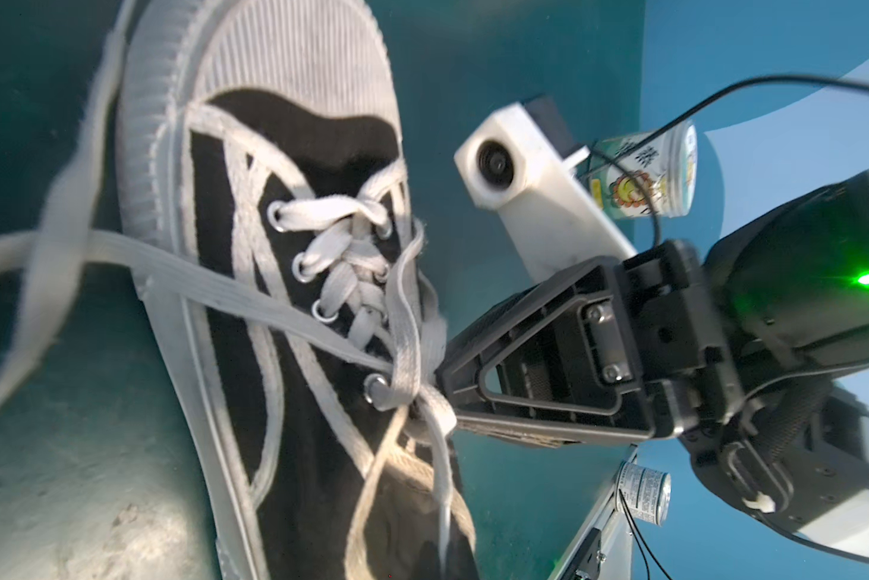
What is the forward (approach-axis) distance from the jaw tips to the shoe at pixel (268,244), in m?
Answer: 0.050 m
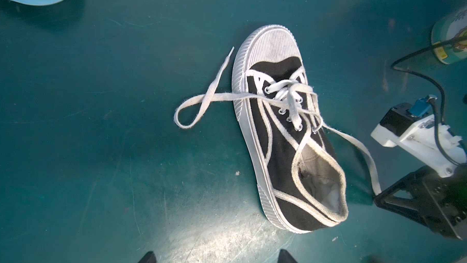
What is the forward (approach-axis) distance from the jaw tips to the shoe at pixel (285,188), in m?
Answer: 0.089 m
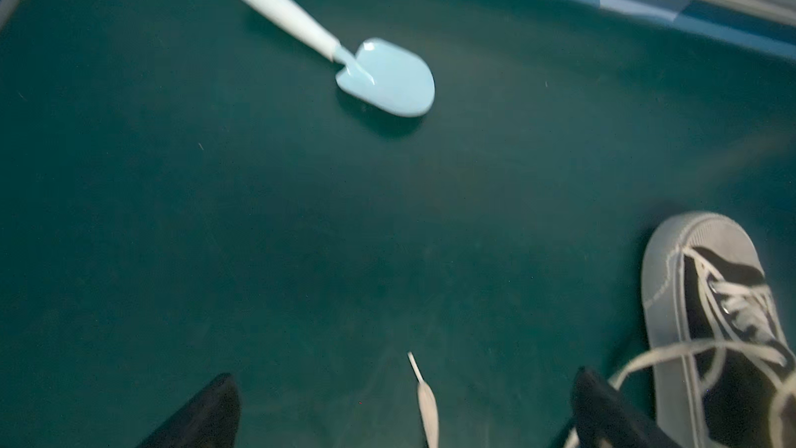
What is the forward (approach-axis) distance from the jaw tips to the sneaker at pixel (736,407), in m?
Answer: 0.063 m
